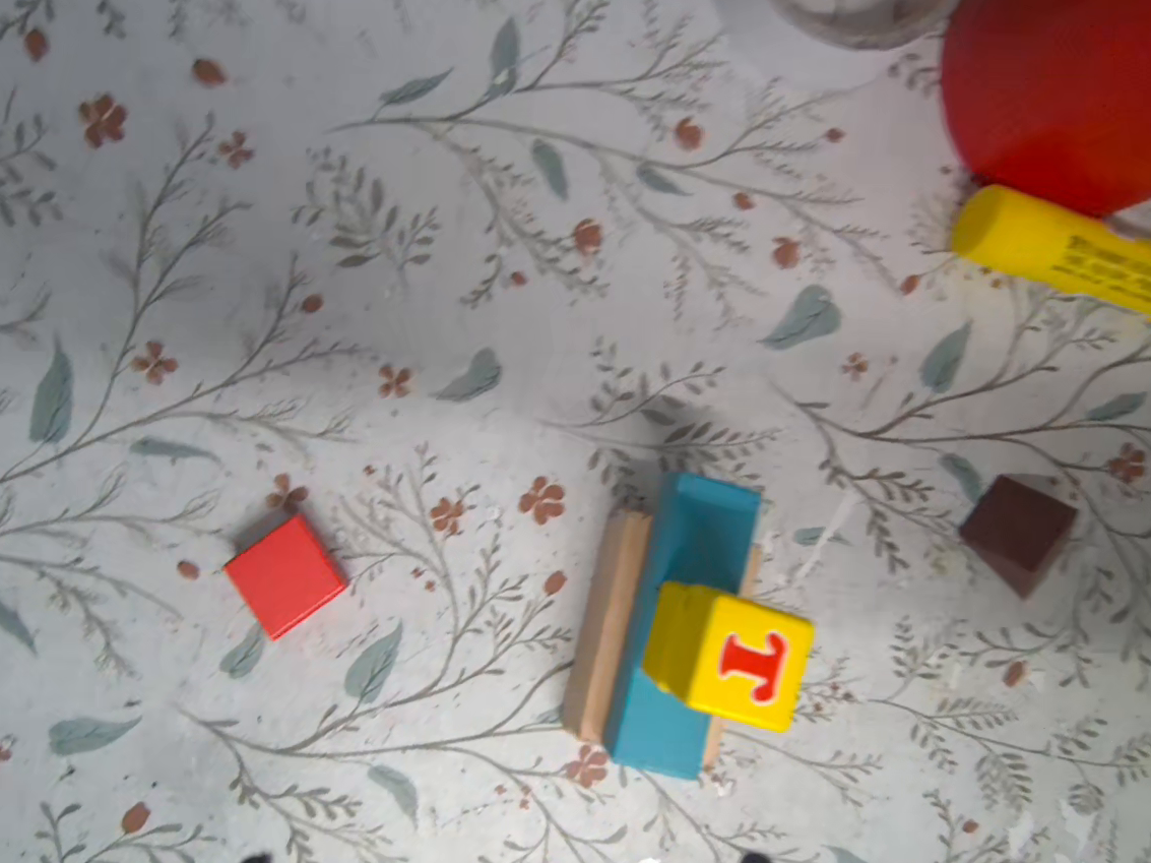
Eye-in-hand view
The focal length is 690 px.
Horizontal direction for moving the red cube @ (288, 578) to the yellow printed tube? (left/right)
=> Right.
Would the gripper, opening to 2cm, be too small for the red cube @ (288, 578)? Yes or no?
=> Yes.
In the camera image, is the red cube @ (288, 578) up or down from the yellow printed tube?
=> Down.
